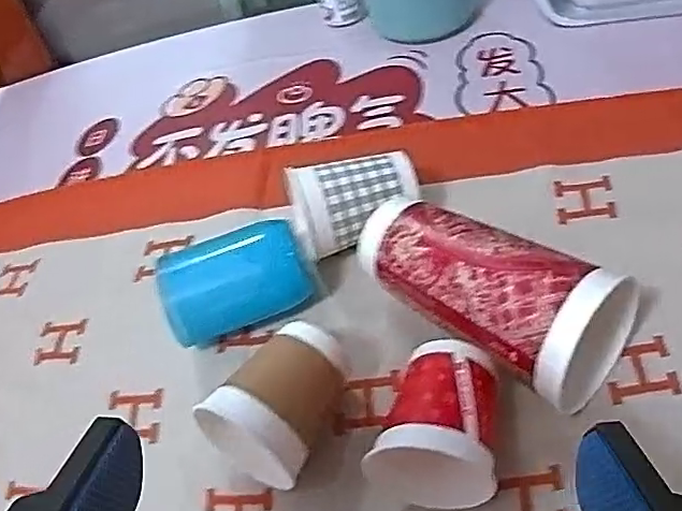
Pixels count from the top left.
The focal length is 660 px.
In standard image coordinates, where y grows downward, which of the brown paper cup @ (266, 419) or the tall red patterned cup @ (559, 318) has the smaller y value?
Answer:
the tall red patterned cup
If the image is turned a quarter turn clockwise, does the tall red patterned cup @ (559, 318) end up higher or lower than the blue cup @ (243, 278)?
Answer:
lower
If a cloth were dragged sideways across the view toward the left, which would be the final one it met, the brown paper cup @ (266, 419) or the tall red patterned cup @ (559, 318)?
Answer:
the brown paper cup
If a scanner read this picture from top to bottom, which of the brown paper cup @ (266, 419) or the tall red patterned cup @ (559, 318) would get scanned first?
Answer:
the tall red patterned cup
